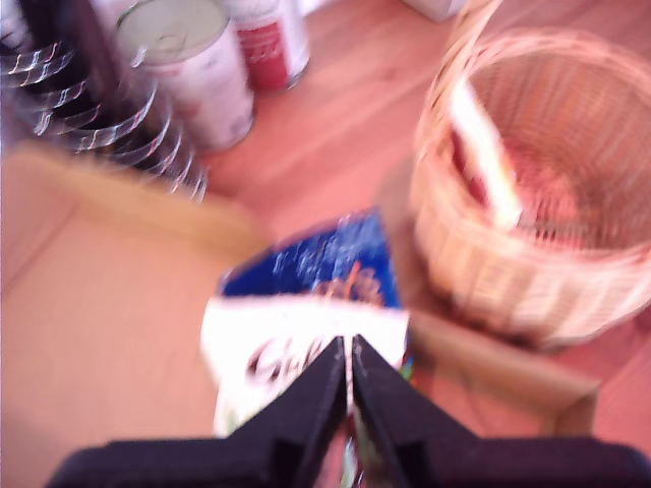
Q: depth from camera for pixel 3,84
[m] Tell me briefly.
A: The depth of pixel 3,84 is 0.340 m.
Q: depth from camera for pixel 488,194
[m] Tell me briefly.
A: The depth of pixel 488,194 is 0.270 m.
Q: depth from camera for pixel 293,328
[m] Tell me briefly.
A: The depth of pixel 293,328 is 0.270 m.
